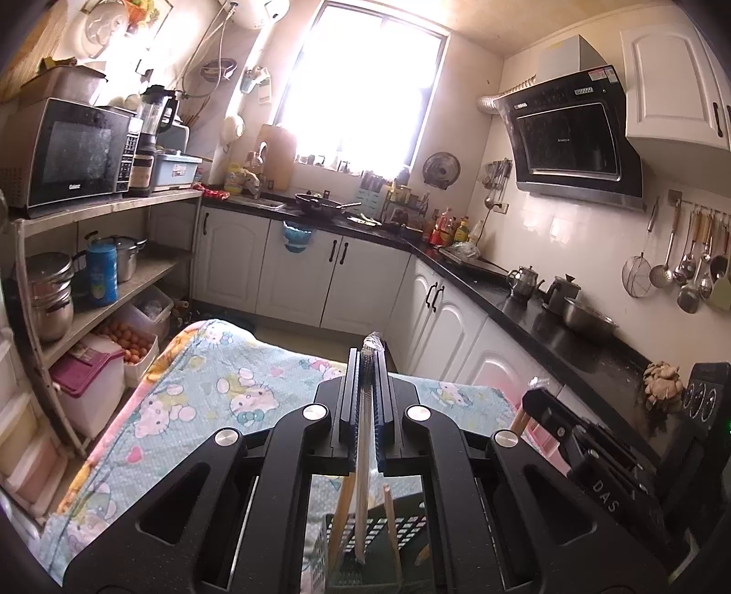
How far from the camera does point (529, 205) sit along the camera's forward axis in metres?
1.417

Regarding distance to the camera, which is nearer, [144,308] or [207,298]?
[144,308]

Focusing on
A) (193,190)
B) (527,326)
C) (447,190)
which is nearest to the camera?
(527,326)

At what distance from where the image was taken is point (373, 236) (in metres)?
1.549

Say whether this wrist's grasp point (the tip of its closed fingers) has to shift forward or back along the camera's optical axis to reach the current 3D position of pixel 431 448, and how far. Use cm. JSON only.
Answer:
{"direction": "back", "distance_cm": 6.8}

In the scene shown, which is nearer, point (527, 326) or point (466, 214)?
point (527, 326)

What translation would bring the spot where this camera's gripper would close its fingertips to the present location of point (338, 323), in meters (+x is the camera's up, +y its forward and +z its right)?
(-0.159, 1.587, -0.163)

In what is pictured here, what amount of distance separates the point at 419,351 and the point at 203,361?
40.25 inches

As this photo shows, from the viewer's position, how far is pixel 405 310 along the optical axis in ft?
5.113

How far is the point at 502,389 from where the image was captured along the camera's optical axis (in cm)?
71.0

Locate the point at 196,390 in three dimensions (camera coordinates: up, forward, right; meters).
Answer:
(-0.165, 0.388, -0.280)

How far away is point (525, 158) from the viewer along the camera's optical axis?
128.5cm

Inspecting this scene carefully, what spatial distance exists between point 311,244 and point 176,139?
3.207ft

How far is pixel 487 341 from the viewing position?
836 mm

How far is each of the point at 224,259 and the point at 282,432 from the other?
1.609m

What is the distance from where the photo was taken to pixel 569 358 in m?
0.537

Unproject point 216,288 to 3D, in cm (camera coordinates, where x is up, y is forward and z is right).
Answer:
(2.1, 151.5, -88.4)

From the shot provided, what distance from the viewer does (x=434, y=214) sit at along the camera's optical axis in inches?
78.71

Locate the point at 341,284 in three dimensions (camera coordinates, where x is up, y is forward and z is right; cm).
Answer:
(3.9, 161.8, -13.2)

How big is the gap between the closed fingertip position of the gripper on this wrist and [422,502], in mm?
167

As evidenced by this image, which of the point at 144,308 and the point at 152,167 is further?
the point at 144,308

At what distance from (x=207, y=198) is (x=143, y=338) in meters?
0.807

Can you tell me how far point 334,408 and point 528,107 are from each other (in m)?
1.588

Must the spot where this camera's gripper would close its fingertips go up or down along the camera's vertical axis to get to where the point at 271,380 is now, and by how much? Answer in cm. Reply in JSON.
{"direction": "down", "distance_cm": 12.9}

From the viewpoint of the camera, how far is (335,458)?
0.065 metres

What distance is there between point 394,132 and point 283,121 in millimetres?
858

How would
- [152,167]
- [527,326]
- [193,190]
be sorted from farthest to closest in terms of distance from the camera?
[193,190], [152,167], [527,326]
